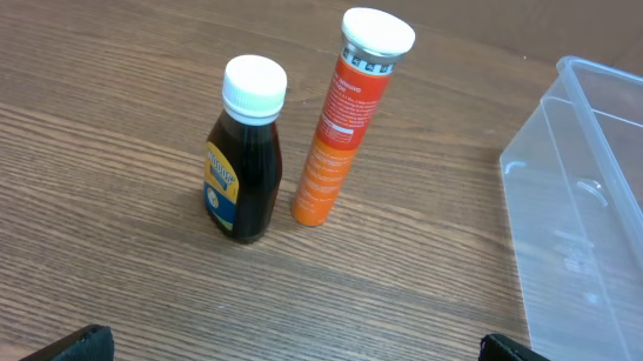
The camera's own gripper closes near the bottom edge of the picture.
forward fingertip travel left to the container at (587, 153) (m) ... 0.161
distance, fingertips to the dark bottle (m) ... 0.123
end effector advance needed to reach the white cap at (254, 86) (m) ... 0.109
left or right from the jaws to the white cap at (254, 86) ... left
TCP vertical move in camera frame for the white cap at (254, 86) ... up
